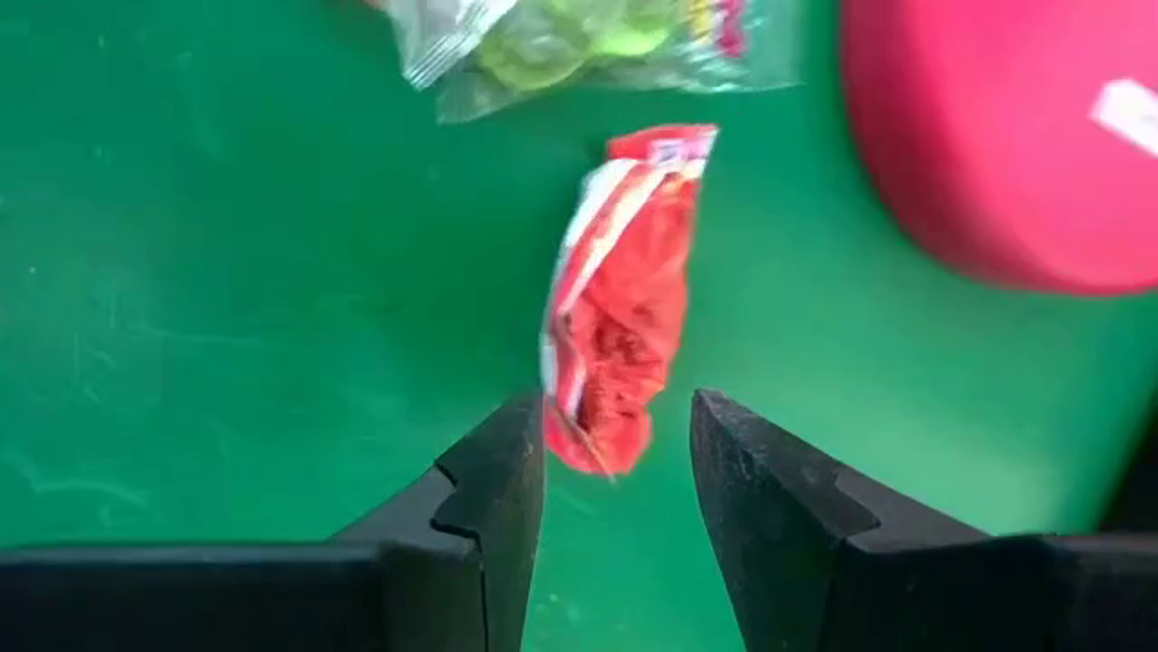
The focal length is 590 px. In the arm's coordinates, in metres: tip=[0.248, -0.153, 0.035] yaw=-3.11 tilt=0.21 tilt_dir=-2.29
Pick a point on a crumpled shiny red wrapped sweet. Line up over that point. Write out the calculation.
Crumpled shiny red wrapped sweet: pixel (623, 317)
Where the gripper would land: (612, 388)
Gap right in the image ≈ 0.003 m
Gap up in the image ≈ 0.016 m
Image right, in the arm's axes = (cos(yaw), sin(yaw)) = (cos(-3.11), sin(-3.11)) = (-1.000, -0.032)
Image up, in the arm's axes = (-sin(yaw), cos(yaw)) = (0.032, -1.000)
Move = gap right × image right + gap up × image up = 0.003 × (-1.000, -0.032) + 0.016 × (0.032, -1.000) = (-0.002, -0.016) m
New position = tip + move = (0.248, -0.153) + (-0.002, -0.016) = (0.246, -0.169) m
Distance to move = √((-0.002)² + (-0.016)²) = 0.016 m
Already lined up (within 0.02 m)? 0.016 < 0.02, so yes
